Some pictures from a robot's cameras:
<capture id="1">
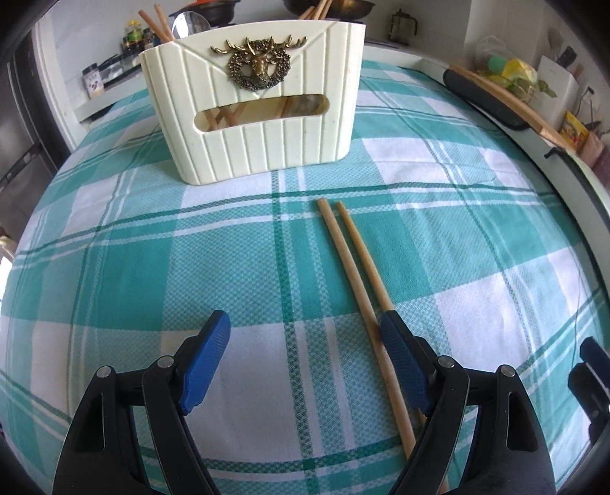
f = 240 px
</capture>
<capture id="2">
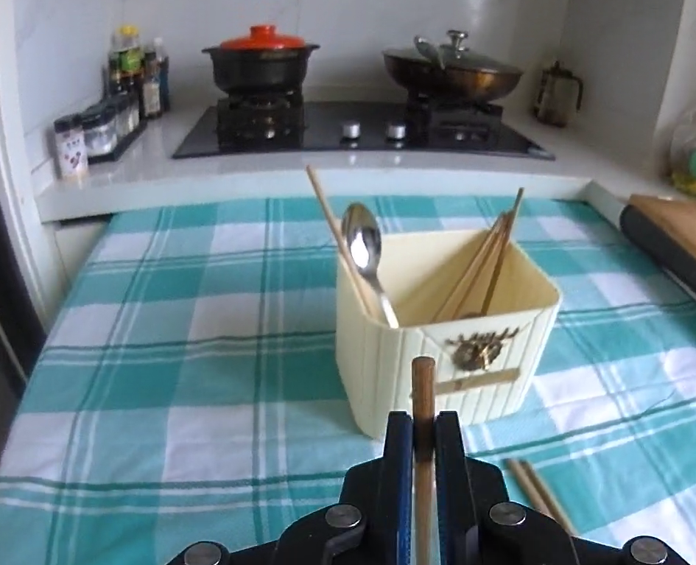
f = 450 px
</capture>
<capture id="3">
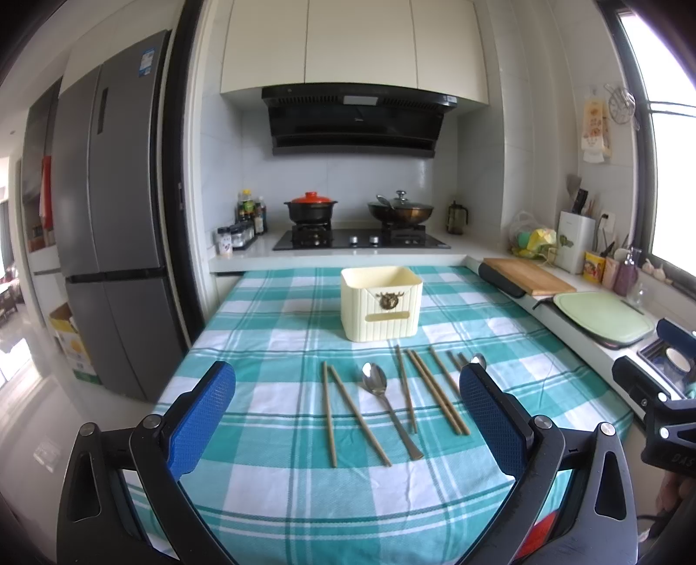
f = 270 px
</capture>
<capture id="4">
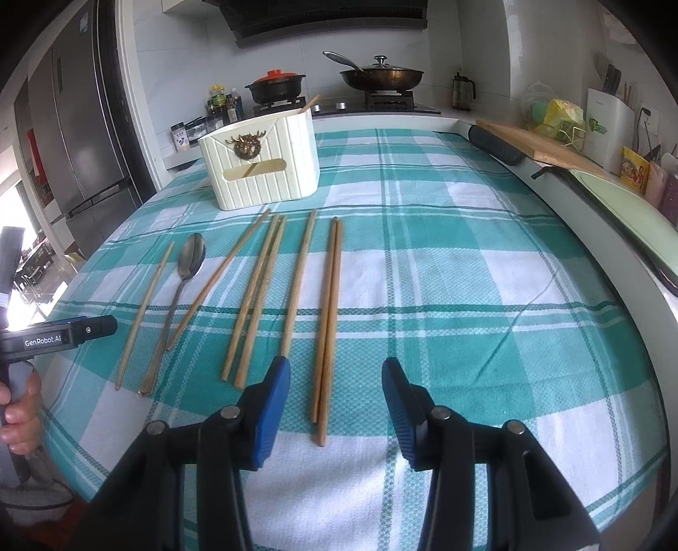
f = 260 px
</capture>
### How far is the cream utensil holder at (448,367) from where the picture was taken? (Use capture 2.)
324 millimetres

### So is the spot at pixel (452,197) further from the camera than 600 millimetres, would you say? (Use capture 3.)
yes

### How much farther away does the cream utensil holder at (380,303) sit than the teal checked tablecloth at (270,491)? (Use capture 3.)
289 millimetres

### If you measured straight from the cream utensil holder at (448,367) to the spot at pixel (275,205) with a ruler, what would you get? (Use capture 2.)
469 millimetres

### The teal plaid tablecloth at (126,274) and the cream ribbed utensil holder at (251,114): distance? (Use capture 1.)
148 millimetres

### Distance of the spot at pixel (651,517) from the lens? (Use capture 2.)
280 millimetres

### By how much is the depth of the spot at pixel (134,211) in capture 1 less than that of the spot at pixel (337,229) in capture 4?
116 millimetres

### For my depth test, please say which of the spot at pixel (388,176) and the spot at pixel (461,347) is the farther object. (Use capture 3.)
the spot at pixel (388,176)

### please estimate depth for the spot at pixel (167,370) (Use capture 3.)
1055 millimetres

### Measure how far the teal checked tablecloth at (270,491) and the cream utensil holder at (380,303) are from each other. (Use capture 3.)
394 millimetres

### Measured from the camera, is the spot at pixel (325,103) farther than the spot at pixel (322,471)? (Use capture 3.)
yes

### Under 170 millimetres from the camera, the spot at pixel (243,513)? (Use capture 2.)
no

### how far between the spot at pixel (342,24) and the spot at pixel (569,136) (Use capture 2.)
684 millimetres

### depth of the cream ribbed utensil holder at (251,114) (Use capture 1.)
143 millimetres

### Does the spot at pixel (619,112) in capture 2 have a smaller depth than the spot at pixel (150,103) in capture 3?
no

